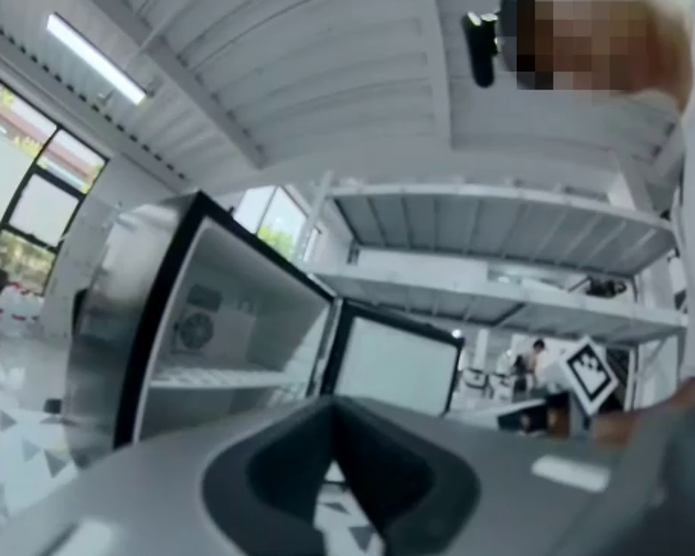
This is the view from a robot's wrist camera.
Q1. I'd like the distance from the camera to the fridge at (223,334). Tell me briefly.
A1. Around 0.50 meters.

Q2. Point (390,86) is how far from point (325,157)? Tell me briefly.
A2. Close to 0.90 meters.

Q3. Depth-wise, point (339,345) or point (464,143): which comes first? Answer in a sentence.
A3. Point (339,345) sits closer.

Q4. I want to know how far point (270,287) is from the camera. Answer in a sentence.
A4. I'd say 0.49 meters.

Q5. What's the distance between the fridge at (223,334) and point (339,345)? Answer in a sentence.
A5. It's about 0.28 meters.

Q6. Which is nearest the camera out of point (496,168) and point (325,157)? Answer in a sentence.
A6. Point (496,168) is nearer the lens.

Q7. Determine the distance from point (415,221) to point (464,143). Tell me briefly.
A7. Looks like 1.02 meters.

